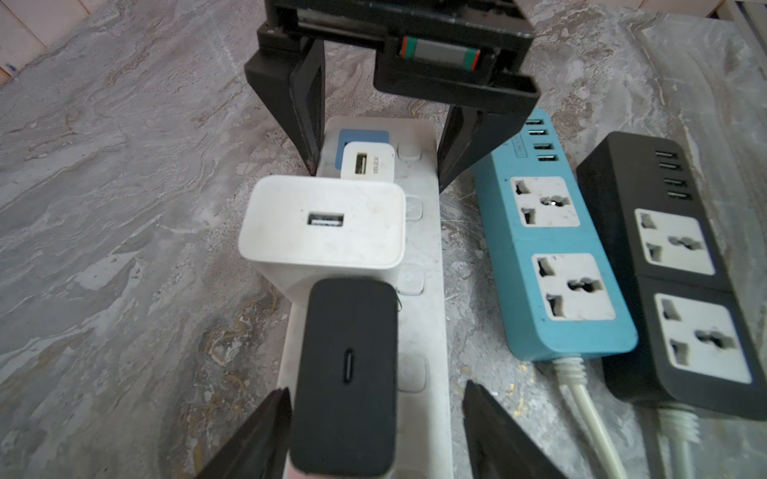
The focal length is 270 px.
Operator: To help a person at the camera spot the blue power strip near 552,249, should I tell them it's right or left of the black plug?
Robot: right
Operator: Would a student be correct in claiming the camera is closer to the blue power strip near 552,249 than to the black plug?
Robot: no
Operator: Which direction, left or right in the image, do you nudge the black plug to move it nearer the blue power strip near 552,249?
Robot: right
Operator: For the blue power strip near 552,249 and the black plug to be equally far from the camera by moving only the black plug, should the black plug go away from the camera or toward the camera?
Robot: away from the camera
